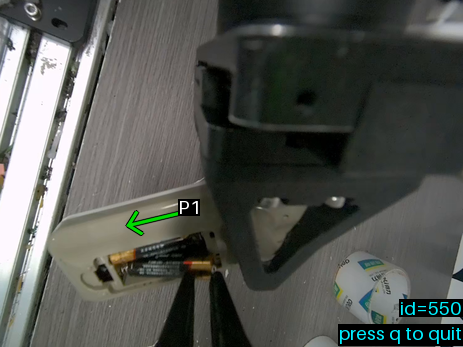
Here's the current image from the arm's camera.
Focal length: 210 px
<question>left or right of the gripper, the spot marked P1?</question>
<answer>Left.</answer>
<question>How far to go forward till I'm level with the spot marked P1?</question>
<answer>10 millimeters.</answer>
